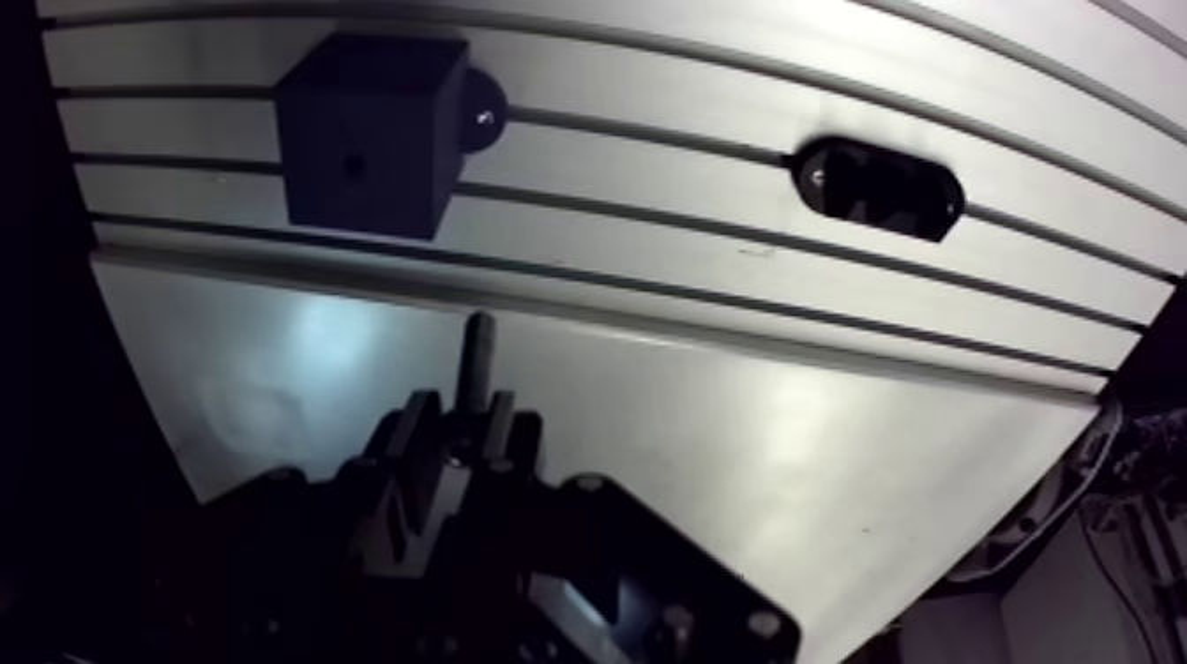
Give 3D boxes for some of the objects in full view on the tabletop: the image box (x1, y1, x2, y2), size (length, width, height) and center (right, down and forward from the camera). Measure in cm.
1. dark square box: [276, 35, 468, 240]; [7.8, 7.7, 7.1]; [-9.9, -9.9, 30.3] cm
2. black oval bracket: [783, 136, 964, 242]; [10.1, 3.8, 3.9]; [15.2, -7.7, 32.5] cm

